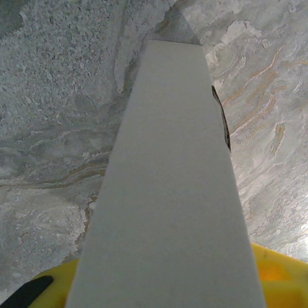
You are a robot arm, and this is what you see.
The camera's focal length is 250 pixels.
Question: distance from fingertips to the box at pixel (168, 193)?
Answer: ~4cm

